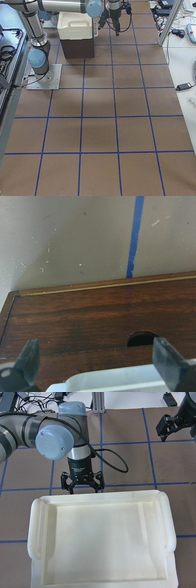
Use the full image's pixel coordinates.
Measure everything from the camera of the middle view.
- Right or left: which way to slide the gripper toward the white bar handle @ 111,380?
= right
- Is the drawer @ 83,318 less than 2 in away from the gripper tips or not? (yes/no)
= No.
